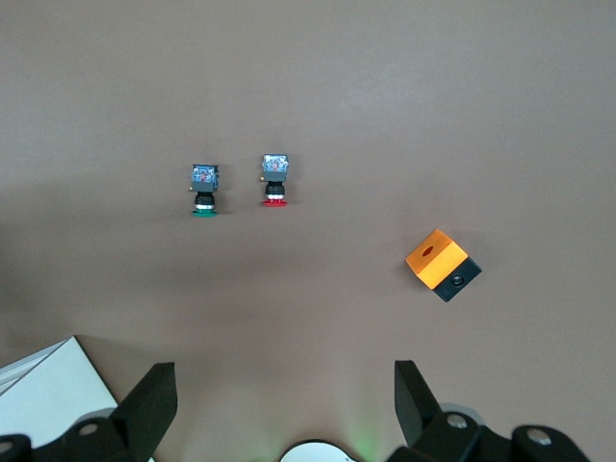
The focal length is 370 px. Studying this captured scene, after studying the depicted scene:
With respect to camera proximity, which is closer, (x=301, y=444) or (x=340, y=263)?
(x=340, y=263)

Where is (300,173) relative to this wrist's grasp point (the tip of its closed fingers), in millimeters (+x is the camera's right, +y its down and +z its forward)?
(-4, -151, 414)

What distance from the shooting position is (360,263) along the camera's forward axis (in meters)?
0.61

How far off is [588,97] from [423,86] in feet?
0.80

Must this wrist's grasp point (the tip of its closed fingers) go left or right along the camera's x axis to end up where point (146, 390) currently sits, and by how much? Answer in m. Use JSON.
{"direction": "left", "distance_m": 0.046}

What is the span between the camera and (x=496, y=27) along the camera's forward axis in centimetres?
52.0

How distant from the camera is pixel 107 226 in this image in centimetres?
60.2

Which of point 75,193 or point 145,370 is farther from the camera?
point 145,370

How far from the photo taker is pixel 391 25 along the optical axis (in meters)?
0.52

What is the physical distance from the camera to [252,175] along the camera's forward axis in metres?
0.58

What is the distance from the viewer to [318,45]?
53.0 centimetres

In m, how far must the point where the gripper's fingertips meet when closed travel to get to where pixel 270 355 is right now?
0.52

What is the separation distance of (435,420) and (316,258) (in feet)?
1.66

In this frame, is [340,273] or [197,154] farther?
[340,273]

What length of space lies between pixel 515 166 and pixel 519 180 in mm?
23

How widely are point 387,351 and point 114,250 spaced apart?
496 mm

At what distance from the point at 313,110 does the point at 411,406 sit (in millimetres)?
493

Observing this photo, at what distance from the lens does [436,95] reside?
54.5 centimetres

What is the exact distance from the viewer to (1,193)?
1.934 feet

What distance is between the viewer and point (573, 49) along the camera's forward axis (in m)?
0.53

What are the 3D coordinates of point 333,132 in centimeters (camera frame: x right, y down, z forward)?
(3.5, -15.1, 56.1)

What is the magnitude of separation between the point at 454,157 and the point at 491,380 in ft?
1.34

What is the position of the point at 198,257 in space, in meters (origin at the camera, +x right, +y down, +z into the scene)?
(-0.183, 0.041, 0.614)

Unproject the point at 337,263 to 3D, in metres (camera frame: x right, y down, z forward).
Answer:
(0.045, 0.050, 0.614)

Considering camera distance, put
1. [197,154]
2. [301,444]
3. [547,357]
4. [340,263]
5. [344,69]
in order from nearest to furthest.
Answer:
[344,69] < [197,154] < [340,263] < [547,357] < [301,444]

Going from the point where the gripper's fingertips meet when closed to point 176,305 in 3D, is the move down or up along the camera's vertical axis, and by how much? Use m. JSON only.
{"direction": "down", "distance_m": 0.065}

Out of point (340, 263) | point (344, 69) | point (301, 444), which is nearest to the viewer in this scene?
point (344, 69)
